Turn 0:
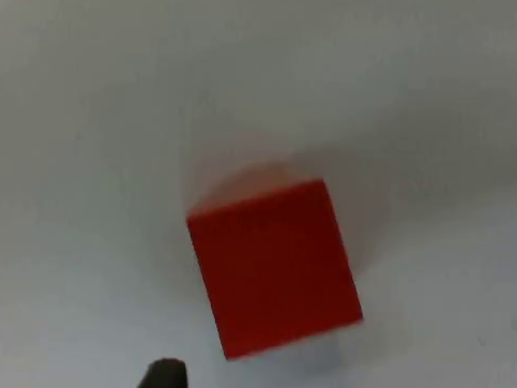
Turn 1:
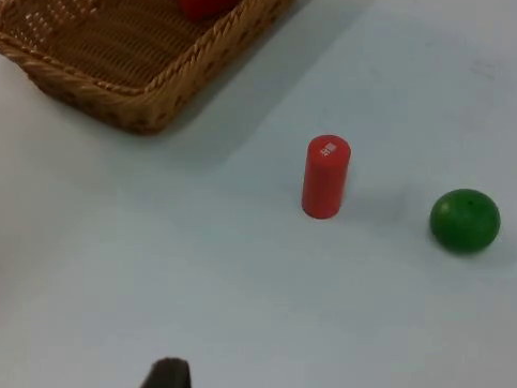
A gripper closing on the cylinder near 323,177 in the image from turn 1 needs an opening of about 0.027 meters.
